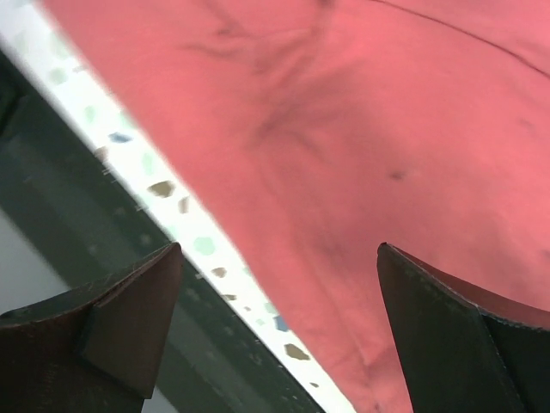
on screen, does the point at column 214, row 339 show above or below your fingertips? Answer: Below
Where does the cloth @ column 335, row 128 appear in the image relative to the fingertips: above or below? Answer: Above
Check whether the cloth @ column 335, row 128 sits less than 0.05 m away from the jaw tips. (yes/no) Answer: No
